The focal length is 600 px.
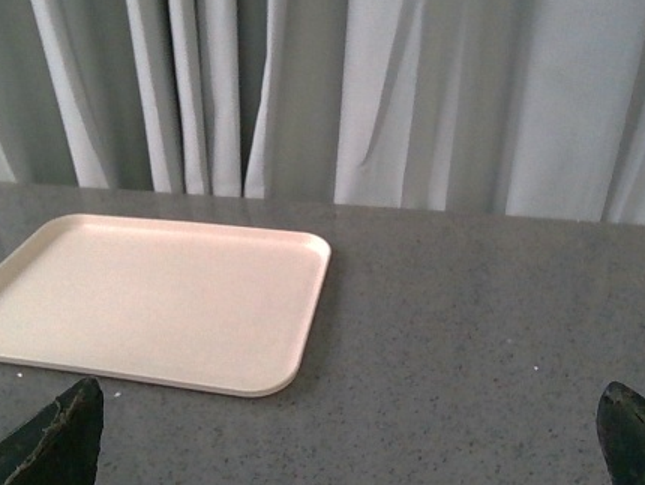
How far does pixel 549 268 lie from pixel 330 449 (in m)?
0.306

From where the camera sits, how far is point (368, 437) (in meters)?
0.394

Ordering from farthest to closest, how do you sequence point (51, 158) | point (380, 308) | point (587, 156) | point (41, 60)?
point (51, 158)
point (41, 60)
point (587, 156)
point (380, 308)

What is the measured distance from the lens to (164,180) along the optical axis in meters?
0.710

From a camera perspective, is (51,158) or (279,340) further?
(51,158)

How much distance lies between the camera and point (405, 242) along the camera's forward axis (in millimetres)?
617

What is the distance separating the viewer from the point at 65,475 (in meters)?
0.082

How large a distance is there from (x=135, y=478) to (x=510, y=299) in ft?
1.124

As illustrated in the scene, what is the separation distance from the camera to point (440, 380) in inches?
17.38

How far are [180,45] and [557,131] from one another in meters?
0.384

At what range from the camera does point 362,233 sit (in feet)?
2.075

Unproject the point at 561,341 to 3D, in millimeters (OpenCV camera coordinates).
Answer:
(192, 80, 483)

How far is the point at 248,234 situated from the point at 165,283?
10.5 cm

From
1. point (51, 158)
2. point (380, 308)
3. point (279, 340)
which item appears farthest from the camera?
point (51, 158)

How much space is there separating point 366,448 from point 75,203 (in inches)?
18.86

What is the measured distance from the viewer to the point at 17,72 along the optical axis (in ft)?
2.279

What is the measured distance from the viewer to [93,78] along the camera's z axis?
670 millimetres

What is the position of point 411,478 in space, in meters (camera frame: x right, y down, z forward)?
(0.055, 0.146, 0.367)

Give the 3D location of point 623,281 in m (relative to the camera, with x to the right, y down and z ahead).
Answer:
(0.277, 0.036, 0.557)

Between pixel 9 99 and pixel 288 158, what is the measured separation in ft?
1.126

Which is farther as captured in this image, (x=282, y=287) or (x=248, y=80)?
(x=248, y=80)

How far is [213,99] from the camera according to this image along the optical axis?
2.119 feet

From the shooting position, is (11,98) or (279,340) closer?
(279,340)
